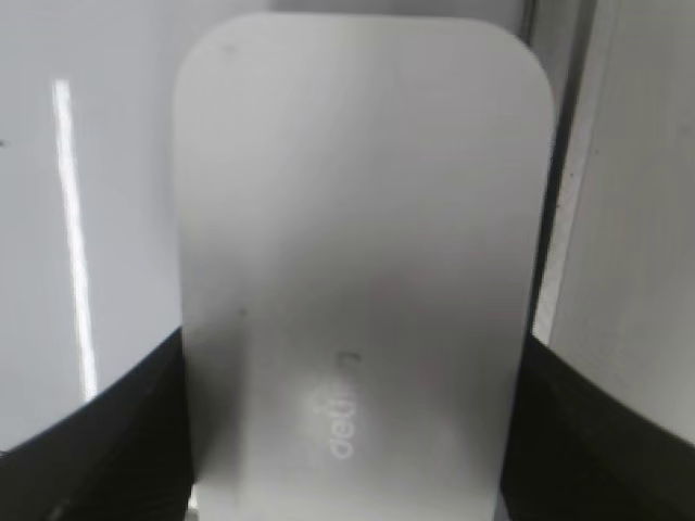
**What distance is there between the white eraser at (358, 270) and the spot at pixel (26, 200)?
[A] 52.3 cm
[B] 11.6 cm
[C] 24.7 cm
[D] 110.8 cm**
B

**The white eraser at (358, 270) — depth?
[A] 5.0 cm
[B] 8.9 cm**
B

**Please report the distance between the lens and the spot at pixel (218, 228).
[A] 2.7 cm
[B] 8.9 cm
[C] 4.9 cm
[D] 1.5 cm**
B

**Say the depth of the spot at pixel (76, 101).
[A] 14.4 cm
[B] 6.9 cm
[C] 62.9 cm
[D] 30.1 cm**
A

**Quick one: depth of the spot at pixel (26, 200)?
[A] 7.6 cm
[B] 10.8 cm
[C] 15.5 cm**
C

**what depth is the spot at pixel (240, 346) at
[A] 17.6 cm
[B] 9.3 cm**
B

